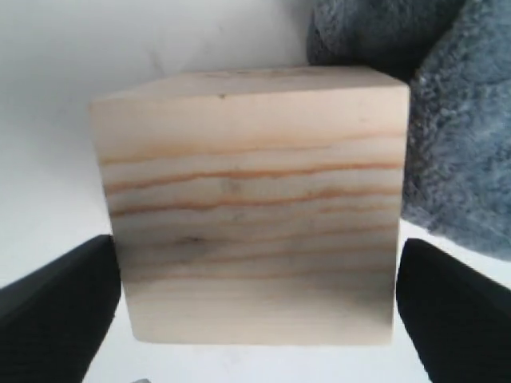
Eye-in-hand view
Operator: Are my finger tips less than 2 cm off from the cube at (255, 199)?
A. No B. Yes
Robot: A
